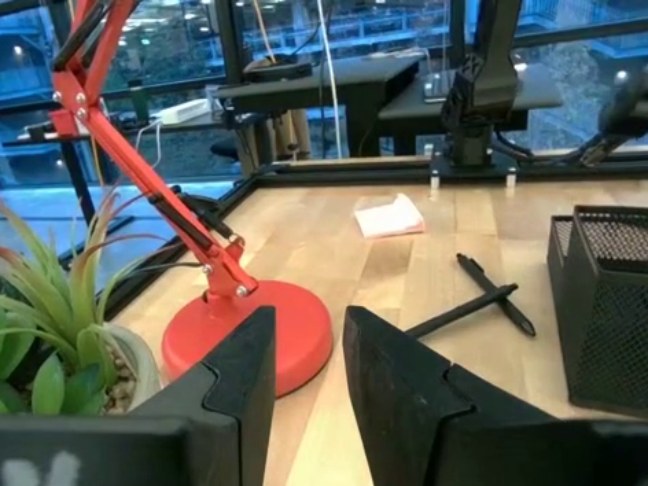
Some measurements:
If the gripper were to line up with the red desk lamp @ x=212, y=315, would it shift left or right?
left

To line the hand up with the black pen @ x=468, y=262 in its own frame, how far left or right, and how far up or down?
7.9 inches to the right, 4.5 inches down

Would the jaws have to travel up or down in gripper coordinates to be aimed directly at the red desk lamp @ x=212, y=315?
down

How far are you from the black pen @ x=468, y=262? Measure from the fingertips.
approximately 16.1 inches

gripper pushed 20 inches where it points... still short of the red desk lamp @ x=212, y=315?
no

